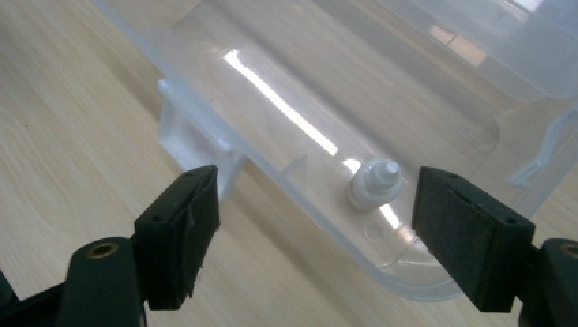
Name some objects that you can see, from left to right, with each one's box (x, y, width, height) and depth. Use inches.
1. clear plastic container: [95, 0, 483, 301], 10.8 in
2. small white bottle: [348, 159, 54, 52], 7.0 in

